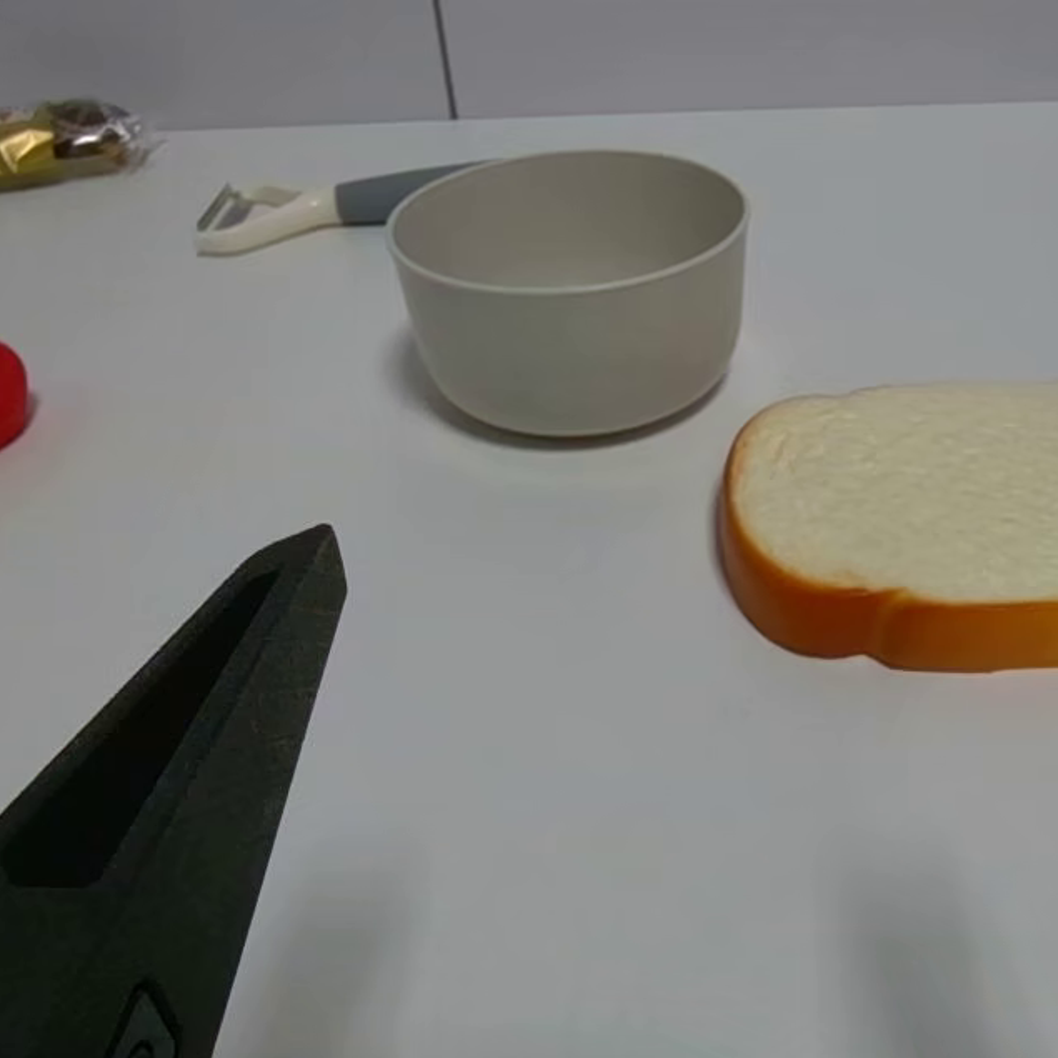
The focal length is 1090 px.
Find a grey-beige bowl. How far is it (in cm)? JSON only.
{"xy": [570, 252], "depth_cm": 40.0}
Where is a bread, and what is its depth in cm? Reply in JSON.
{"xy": [970, 522], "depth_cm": 27.2}
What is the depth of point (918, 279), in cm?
43.0
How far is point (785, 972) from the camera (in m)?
0.21
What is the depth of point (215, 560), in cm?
30.8
